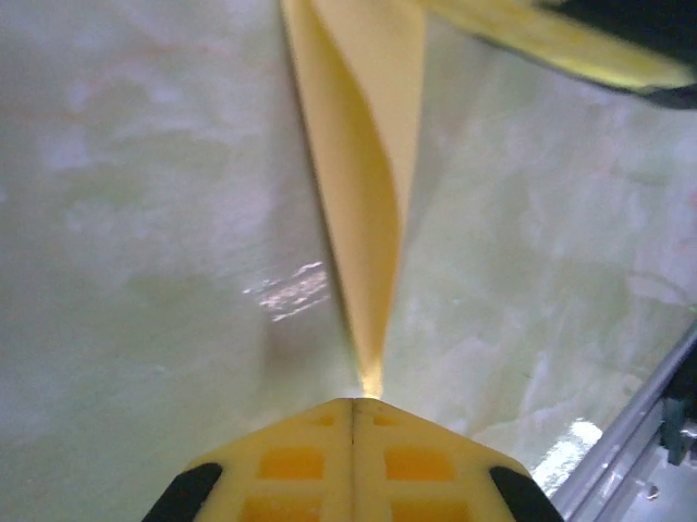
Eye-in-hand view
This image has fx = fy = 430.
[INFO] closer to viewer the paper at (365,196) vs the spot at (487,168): paper at (365,196)
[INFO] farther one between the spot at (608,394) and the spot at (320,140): spot at (608,394)
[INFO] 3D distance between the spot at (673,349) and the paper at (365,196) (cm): 28
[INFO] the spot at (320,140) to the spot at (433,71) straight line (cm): 4
